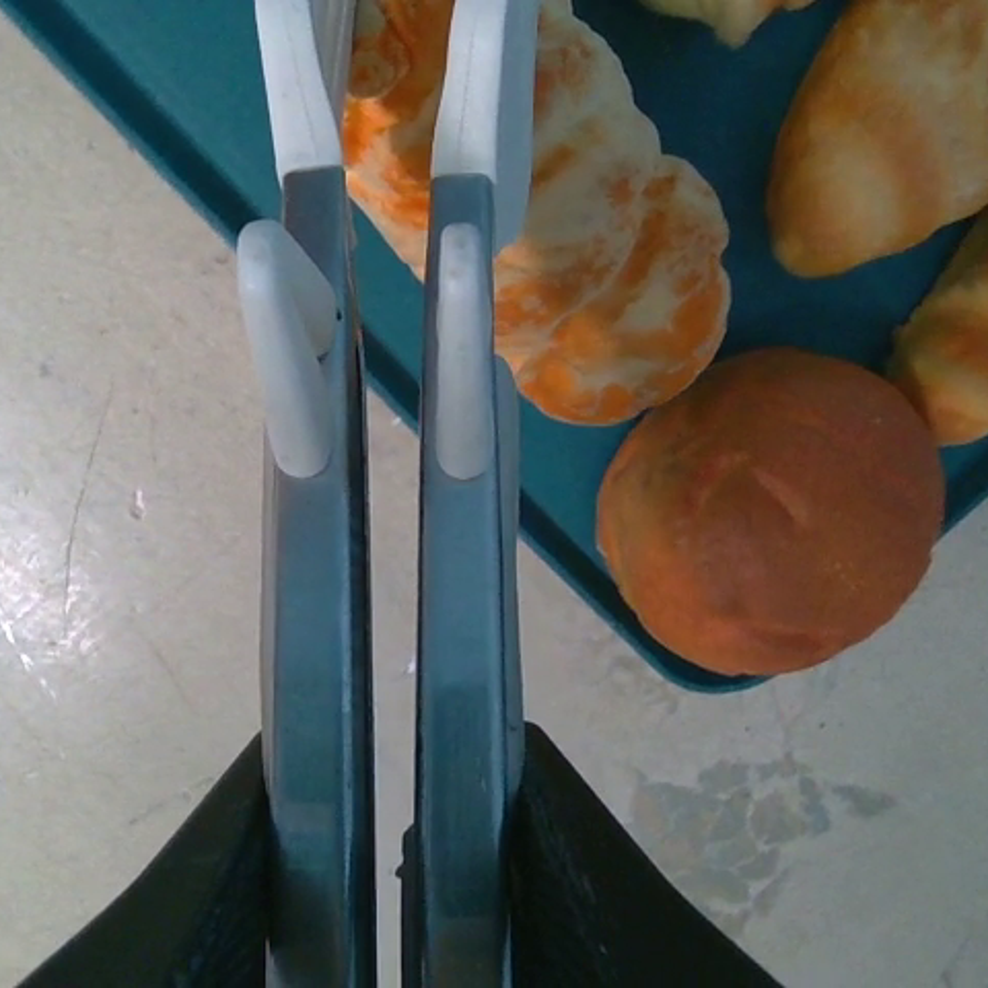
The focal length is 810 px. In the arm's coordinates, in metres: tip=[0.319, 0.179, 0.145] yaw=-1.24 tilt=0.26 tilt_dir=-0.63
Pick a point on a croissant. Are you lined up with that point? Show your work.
Croissant: at (622, 248)
Where the gripper would land: (397, 764)
Error right in the image: about 0.059 m
Error up in the image: about 0.055 m
Image right, in the arm's axes = (cos(yaw), sin(yaw)) = (cos(-1.24), sin(-1.24)) = (0.325, -0.946)
Image up, in the arm's axes = (-sin(yaw), cos(yaw)) = (0.946, 0.325)
Move = error right * image right + error up * image up = 0.059 * (0.325, -0.946) + 0.055 * (0.946, 0.325) = (0.071, -0.038) m
New position = tip + move = (0.319, 0.179) + (0.071, -0.038) = (0.390, 0.141) m
Distance to move = sqrt(0.071^2 + (-0.038)^2) = 0.081 m
Lined up (within 0.02 m)? 0.081 >= 0.02, so no
